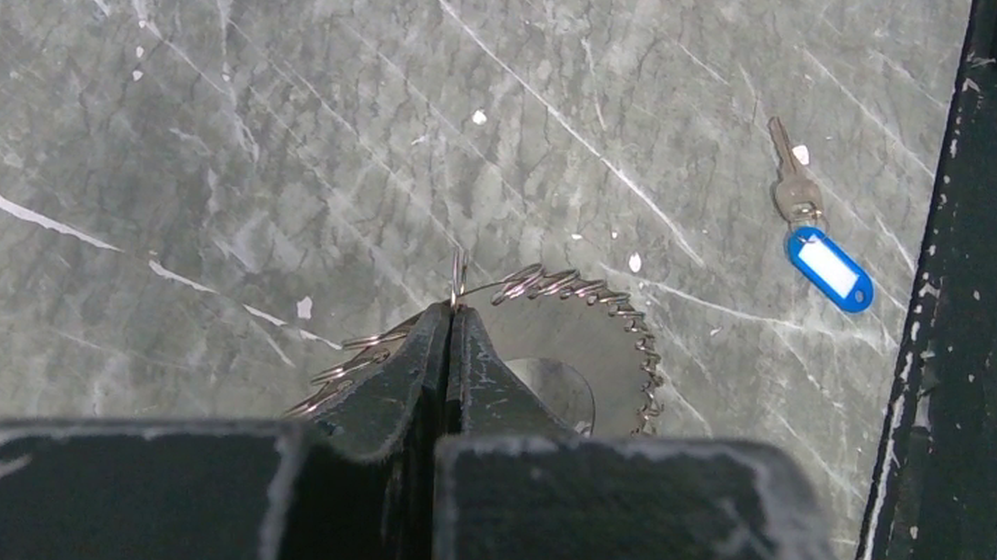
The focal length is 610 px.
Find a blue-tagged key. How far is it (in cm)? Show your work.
Position in the image: (817, 256)
Edges: (792, 233), (868, 304)
Size in the image = sqrt((868 - 792)**2 + (304 - 233)**2) = 104 px
Actual size ~ 4.9 cm
Depth = focal length * actual size / size in the image = 610 * 4.9 / 104 = 28.7 cm
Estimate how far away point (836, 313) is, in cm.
27.9
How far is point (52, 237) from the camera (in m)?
0.233
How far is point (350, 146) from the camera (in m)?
0.260
